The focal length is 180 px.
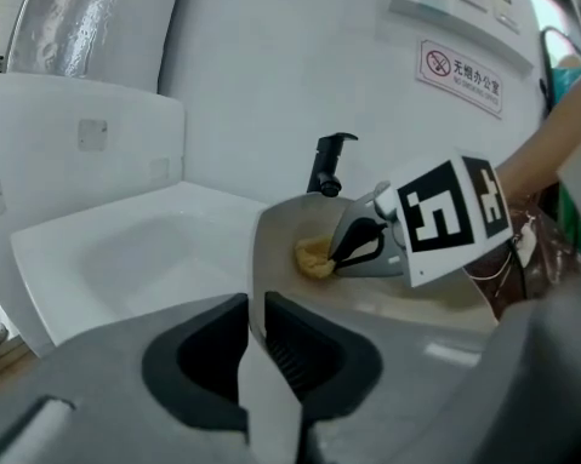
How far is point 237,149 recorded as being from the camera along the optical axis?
40.9cm

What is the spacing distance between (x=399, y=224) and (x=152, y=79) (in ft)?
1.92

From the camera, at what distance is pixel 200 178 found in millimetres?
453

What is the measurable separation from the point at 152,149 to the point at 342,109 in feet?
1.47

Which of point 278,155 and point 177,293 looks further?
point 278,155

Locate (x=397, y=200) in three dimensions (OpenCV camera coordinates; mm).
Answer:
(87, -23, 141)

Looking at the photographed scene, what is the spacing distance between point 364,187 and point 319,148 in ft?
0.54

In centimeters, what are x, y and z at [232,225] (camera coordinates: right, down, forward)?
(-10.5, -1.0, 32.2)

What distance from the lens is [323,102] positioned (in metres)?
0.34

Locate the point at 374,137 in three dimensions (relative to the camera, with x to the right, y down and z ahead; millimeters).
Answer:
(188, -198, 358)

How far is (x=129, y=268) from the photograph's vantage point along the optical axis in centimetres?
17.4

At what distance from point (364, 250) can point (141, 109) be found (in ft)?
1.65

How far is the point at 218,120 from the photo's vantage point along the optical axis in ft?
1.26

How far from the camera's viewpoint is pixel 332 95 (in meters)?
0.33

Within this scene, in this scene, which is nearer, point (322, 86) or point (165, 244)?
point (165, 244)

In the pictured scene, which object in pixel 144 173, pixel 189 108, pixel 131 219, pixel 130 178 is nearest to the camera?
pixel 131 219

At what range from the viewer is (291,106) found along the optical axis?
13.94 inches

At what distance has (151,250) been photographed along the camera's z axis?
0.22 metres

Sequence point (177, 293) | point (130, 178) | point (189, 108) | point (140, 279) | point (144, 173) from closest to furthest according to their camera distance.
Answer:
point (140, 279), point (177, 293), point (130, 178), point (144, 173), point (189, 108)

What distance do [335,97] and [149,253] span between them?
459mm

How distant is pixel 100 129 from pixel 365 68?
557 mm

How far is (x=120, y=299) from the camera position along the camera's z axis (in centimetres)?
14.1

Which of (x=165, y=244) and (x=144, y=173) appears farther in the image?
(x=144, y=173)
